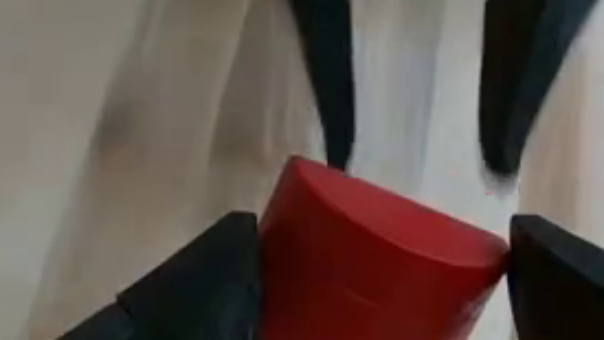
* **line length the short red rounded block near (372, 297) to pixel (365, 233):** 0.4 inches.
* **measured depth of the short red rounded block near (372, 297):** 3.9 inches.
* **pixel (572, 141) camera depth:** 12.3 inches.
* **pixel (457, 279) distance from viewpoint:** 3.9 inches.
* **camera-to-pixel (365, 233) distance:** 3.8 inches.
